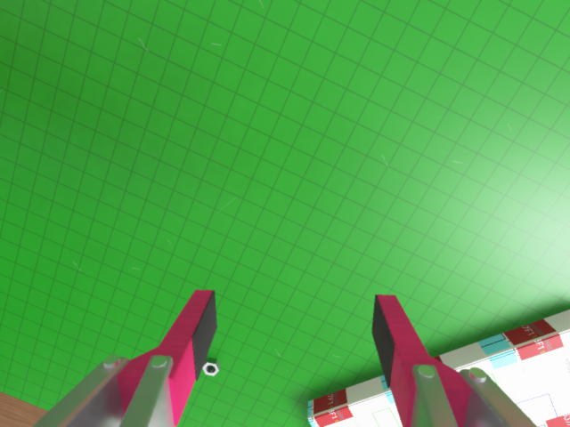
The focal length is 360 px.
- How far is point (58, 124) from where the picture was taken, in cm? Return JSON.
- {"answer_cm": 26.3}
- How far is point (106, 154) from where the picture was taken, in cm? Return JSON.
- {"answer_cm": 26.7}
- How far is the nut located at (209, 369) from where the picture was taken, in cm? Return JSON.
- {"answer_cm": 31.6}
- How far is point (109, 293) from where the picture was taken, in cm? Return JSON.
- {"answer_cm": 30.3}
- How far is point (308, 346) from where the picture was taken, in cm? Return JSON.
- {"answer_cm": 30.5}
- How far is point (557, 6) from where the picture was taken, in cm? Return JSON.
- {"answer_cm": 22.0}
